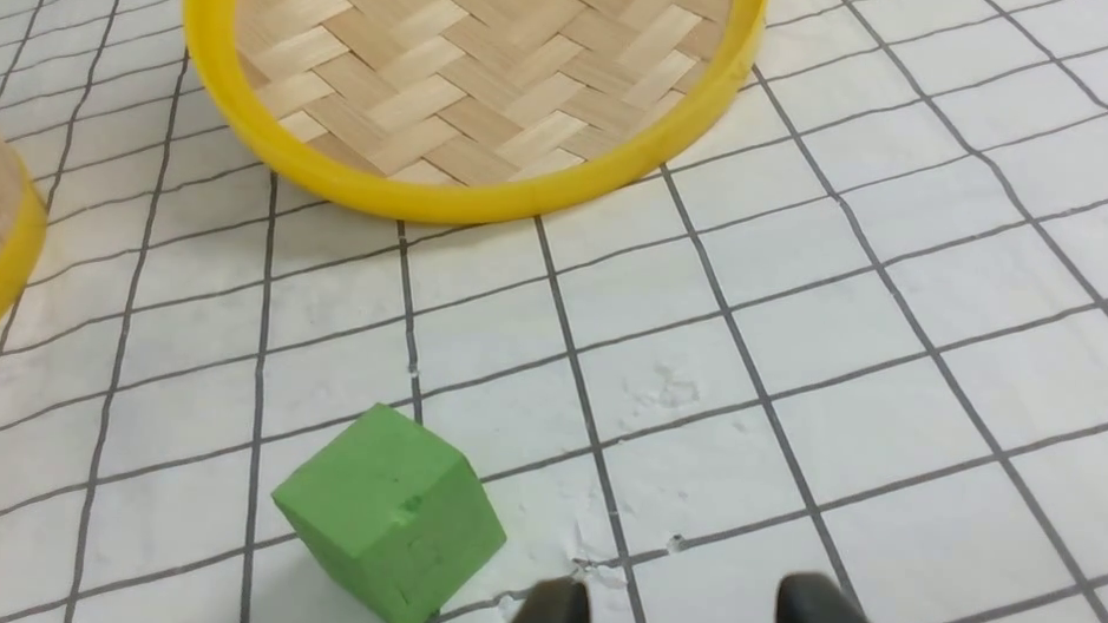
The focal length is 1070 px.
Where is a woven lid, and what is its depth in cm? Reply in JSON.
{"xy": [470, 53], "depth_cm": 42.2}
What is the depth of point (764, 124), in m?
0.39
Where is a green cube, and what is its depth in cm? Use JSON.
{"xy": [389, 513], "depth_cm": 23.9}
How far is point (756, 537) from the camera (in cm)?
25.9
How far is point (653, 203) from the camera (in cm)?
36.5
